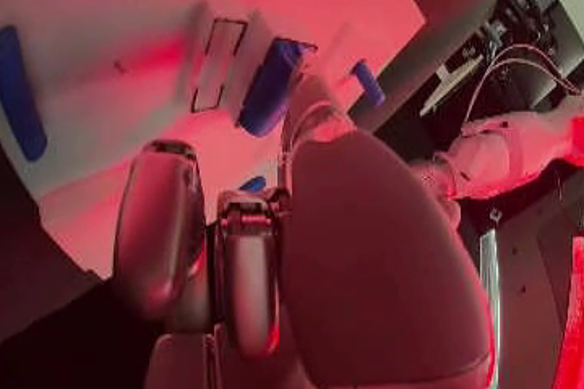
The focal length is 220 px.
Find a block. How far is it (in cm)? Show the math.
Pixel: (273, 83)
Edges: (254, 135), (288, 39)
Size in pixels = √((288 - 254)² + (135 - 39)²) = 102 px
Physical size ≈ 6.1 cm
Distance from the camera = focal length · physical size / size in pixels = 220 · 6.1 / 102 = 13.2 cm
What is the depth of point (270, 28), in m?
0.107
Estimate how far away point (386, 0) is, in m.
0.173
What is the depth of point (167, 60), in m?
0.093
